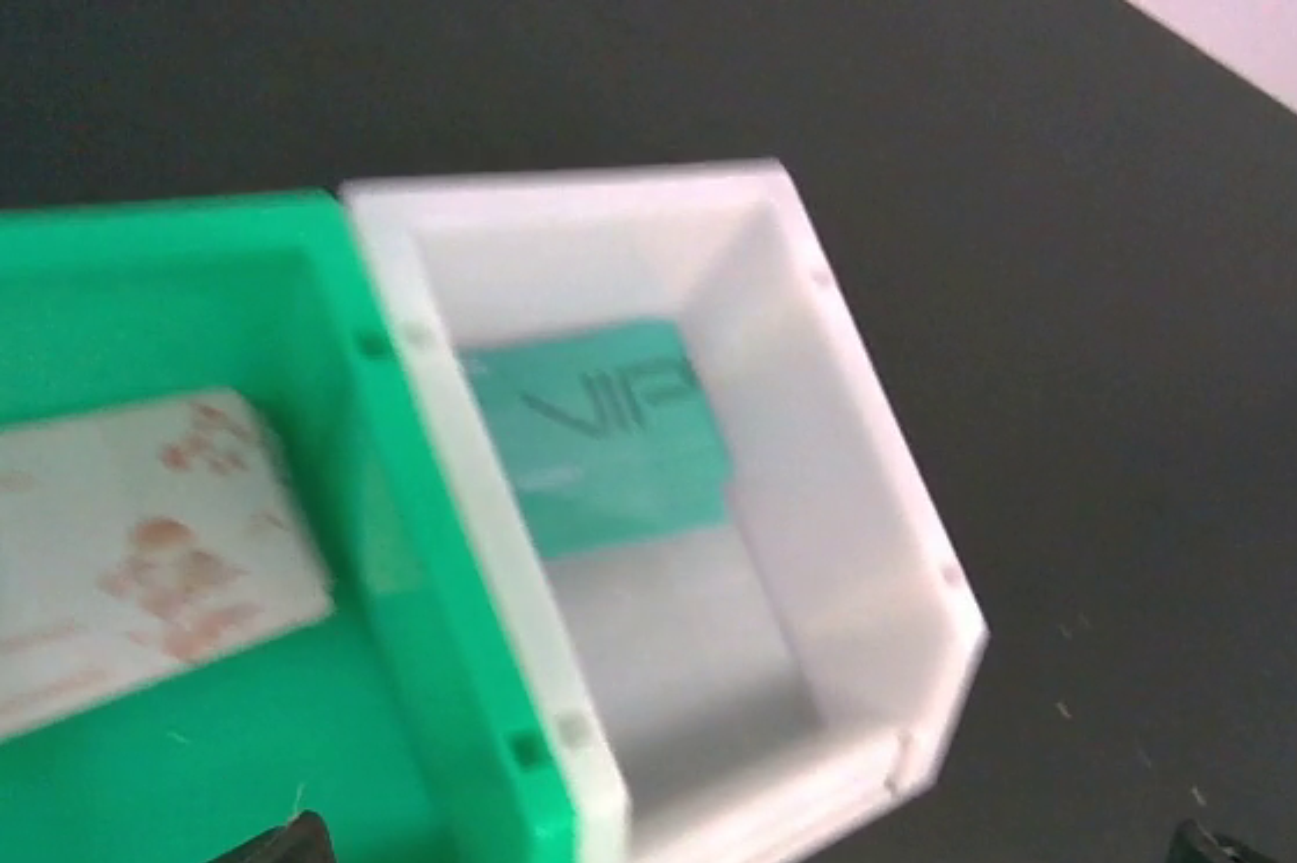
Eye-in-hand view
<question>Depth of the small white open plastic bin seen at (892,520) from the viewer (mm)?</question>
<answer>248 mm.</answer>
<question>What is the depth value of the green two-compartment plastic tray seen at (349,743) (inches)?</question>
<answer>9.1 in.</answer>
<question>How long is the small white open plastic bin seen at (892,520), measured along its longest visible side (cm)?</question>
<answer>18.6 cm.</answer>
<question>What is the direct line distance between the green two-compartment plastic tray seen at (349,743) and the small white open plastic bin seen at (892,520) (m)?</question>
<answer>0.153 m.</answer>
